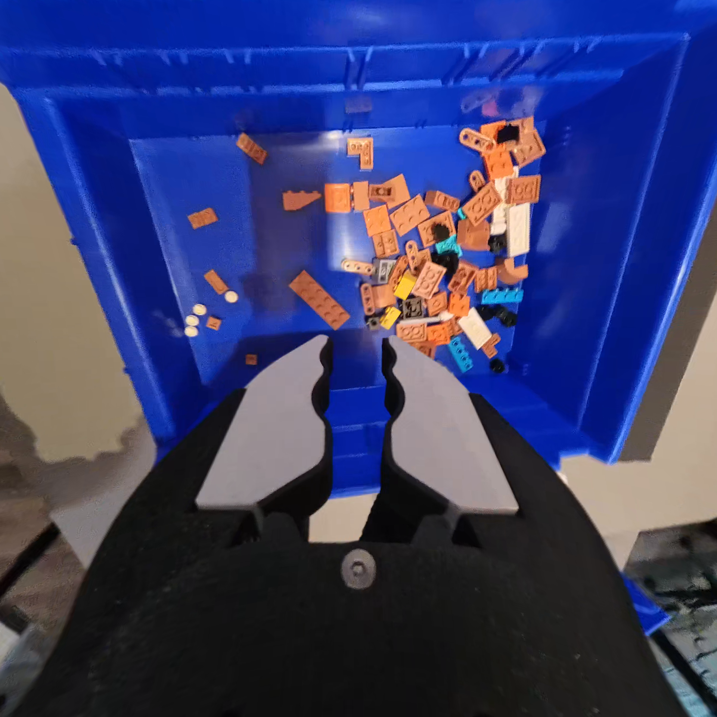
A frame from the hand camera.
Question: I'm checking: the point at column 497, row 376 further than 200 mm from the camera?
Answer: yes

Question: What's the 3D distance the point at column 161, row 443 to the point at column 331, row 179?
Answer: As the crow flies, the point at column 161, row 443 to the point at column 331, row 179 is 211 mm.

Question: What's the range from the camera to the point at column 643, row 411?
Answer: Looking through the camera, the point at column 643, row 411 is about 307 mm away.

